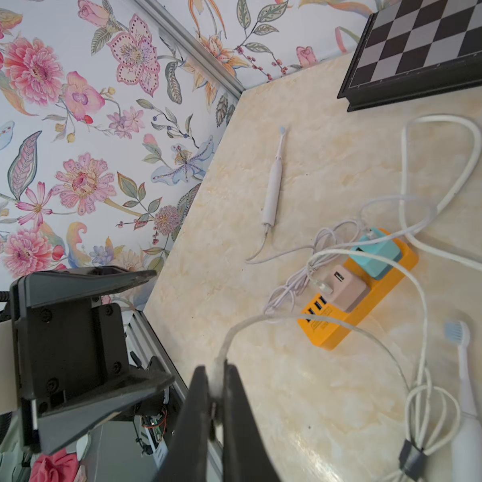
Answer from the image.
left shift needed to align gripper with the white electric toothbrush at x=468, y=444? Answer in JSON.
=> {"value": false}
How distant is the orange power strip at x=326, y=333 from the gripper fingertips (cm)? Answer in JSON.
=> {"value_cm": 28.6}
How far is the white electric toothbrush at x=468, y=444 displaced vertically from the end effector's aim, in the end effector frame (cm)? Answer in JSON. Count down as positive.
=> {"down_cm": 16.1}
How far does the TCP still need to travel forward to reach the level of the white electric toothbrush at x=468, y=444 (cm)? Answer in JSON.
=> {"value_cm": 6.6}
